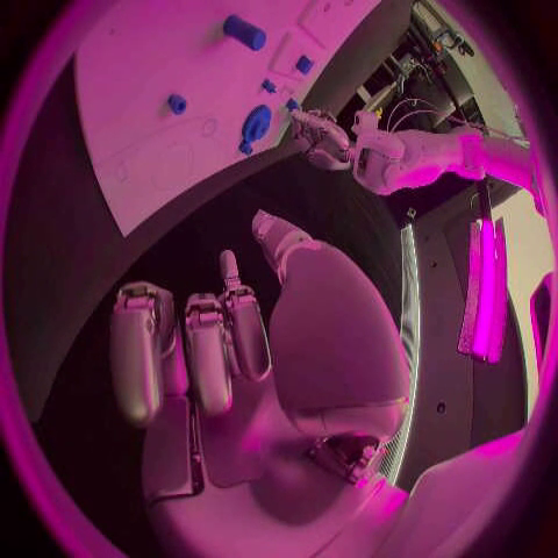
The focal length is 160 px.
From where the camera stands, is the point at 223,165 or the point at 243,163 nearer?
the point at 223,165

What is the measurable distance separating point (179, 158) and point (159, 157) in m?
0.033

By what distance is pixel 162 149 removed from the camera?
0.126m

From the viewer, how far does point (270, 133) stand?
29.3cm

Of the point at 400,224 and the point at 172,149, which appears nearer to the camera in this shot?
the point at 172,149

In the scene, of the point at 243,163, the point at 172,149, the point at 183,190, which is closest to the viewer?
the point at 172,149

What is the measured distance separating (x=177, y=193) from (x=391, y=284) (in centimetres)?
179.8

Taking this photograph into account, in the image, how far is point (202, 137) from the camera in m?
0.166

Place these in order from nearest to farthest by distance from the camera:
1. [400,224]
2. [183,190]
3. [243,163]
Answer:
[183,190], [243,163], [400,224]

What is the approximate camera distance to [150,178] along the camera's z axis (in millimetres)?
140

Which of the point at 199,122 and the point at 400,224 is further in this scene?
the point at 400,224

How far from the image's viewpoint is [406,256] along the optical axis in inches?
67.27

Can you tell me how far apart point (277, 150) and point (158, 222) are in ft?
1.201

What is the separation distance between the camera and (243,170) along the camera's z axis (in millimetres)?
357

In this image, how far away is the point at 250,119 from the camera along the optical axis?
20.0 centimetres

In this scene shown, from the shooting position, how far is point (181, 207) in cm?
26.3

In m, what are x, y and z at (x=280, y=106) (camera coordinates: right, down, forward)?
(0.011, -0.270, 0.234)

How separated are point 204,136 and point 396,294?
1.901 metres

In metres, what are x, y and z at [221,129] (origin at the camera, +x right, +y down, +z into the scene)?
(-0.078, -0.175, 0.181)

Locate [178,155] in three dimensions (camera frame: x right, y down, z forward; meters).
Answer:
(-0.123, -0.127, 0.154)

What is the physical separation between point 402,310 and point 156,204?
1996mm

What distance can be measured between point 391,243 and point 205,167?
6.927 ft

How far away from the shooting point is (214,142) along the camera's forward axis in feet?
0.628
